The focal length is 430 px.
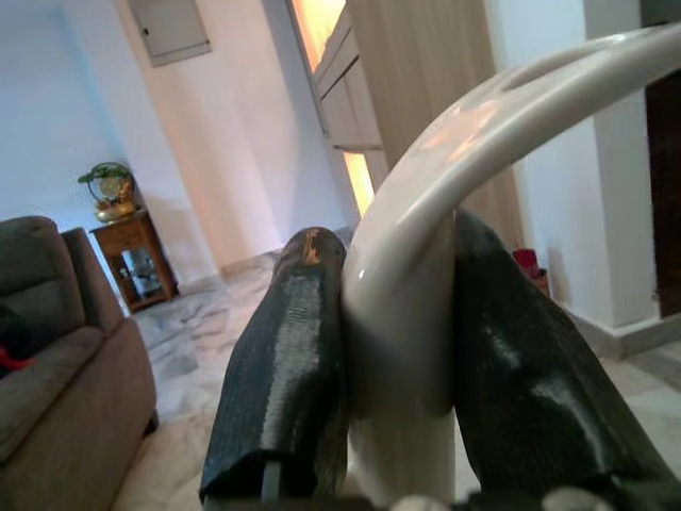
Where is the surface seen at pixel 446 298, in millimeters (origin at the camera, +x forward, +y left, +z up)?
(67, -17, -8)

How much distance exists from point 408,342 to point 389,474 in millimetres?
31

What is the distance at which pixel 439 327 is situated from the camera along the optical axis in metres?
0.07

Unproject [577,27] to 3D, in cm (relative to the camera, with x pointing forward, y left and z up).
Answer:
(107.7, -59.2, 54.9)

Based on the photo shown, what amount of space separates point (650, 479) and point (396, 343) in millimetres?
56

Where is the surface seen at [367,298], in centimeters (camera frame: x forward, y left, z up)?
(6.6, -0.4, -0.8)

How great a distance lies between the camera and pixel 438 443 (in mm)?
79

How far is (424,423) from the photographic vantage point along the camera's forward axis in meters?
0.07

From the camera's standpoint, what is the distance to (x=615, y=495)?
0.252 ft

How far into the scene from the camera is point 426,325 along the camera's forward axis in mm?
67

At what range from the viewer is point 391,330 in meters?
0.07

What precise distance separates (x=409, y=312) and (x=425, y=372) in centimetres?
1.2

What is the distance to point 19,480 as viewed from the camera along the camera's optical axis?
2.943ft

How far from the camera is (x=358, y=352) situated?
0.231ft

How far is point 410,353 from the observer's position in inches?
2.69
